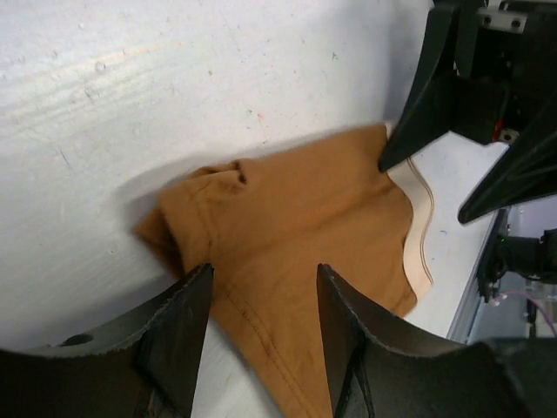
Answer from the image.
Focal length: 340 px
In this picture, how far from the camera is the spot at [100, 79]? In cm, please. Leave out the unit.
11.8

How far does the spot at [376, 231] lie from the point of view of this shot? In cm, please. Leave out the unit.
25.6

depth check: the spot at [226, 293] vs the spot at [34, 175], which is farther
spot at [226, 293]

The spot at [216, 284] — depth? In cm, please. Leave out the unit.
15.6

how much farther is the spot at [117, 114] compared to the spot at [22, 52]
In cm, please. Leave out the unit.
2.1

